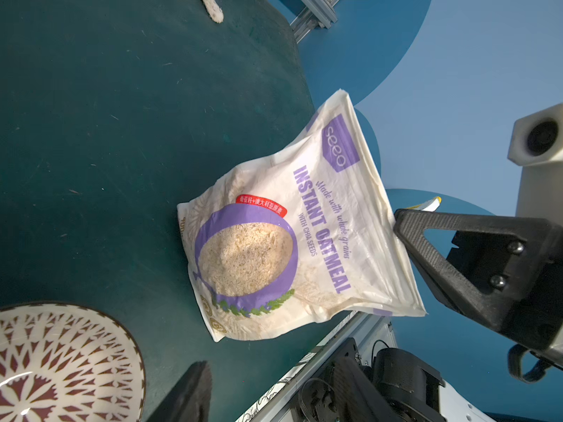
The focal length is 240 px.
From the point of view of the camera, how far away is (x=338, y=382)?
8.2 centimetres

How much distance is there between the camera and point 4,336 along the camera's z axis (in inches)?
4.71

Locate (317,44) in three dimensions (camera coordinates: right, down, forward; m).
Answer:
(0.091, -0.399, 0.638)

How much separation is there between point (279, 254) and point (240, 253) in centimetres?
3.3

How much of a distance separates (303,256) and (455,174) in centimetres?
49.6

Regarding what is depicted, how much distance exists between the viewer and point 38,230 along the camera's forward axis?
0.173m

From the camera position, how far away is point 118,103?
0.245 meters

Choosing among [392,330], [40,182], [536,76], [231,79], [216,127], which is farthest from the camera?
[392,330]

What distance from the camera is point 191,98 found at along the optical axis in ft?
1.049

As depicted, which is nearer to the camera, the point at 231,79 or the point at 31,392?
the point at 31,392

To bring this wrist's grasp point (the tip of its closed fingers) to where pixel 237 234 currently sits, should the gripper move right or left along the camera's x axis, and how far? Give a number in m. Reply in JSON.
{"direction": "left", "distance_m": 0.033}

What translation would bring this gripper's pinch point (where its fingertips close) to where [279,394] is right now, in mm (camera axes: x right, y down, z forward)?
(0, 170, 206)

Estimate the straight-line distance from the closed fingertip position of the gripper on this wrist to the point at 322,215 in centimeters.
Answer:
10.4

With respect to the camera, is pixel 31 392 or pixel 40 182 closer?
pixel 31 392

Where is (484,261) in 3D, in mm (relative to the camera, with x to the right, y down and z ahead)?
(129, 30, 154)

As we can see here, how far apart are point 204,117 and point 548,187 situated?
1.113 feet

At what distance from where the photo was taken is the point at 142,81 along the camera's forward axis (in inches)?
10.74

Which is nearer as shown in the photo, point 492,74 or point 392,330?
point 492,74

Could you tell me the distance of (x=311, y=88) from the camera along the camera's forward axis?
25.99 inches

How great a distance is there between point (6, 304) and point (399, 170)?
646 millimetres

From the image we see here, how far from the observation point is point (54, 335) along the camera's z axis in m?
0.136

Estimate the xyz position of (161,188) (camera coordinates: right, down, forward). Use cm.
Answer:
(-13.1, -2.2, 25.4)

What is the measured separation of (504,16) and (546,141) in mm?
459

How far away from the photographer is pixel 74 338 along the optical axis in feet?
0.465

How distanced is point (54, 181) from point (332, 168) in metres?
0.222

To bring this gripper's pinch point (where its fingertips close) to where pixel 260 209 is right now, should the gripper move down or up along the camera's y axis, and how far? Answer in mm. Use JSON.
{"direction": "up", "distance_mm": 57}

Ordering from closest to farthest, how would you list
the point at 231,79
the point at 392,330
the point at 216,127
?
the point at 216,127
the point at 231,79
the point at 392,330
